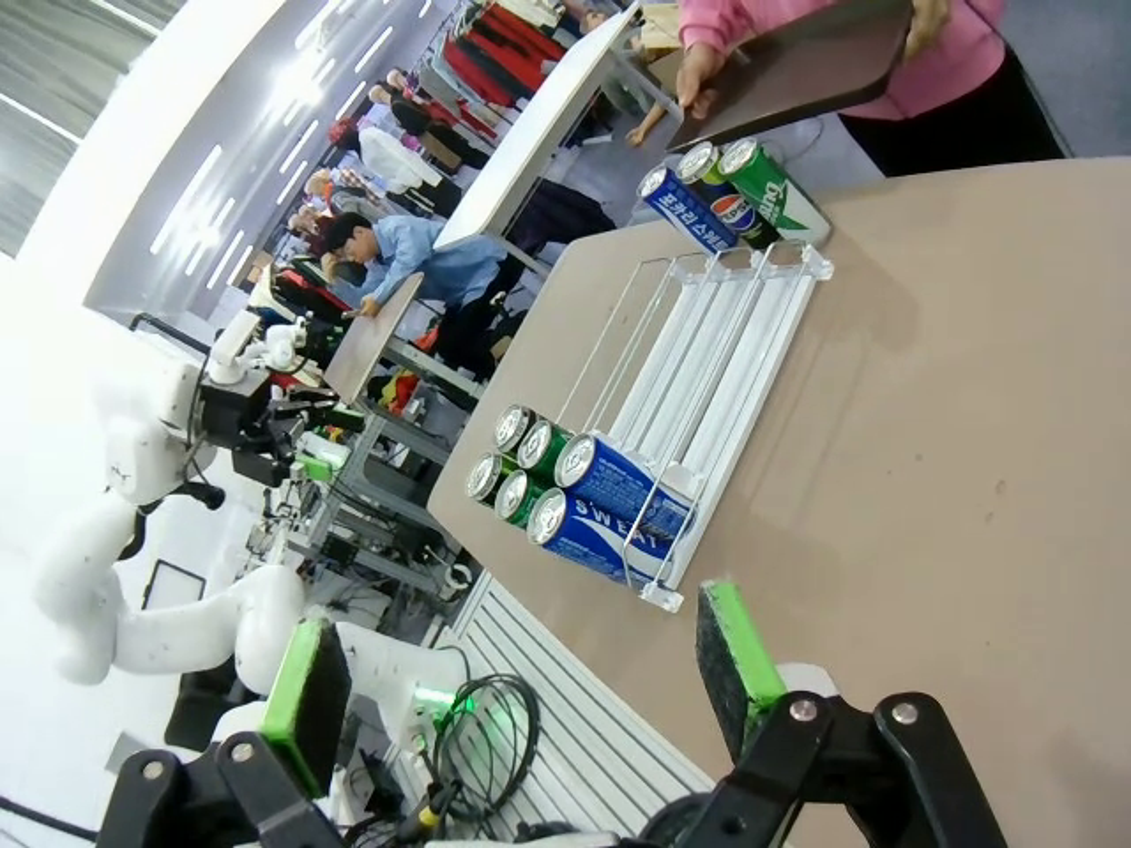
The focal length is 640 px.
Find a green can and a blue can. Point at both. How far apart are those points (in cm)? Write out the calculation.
Green can: at (548, 440), depth ~ 61.2 cm
Blue can: at (594, 472), depth ~ 53.2 cm
Difference across the image ~ 4.8 cm
Depth difference = 61.2 - 53.2 = 8.0 cm
Total distance = sqrt(difference across the image**2 + depth difference**2) = sqrt(4.8**2 + 8.0**2) = 9.3 cm
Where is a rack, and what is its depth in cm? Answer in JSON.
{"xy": [684, 389], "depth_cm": 70.8}
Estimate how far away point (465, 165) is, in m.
5.154
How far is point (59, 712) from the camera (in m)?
2.669
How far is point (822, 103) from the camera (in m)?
0.568
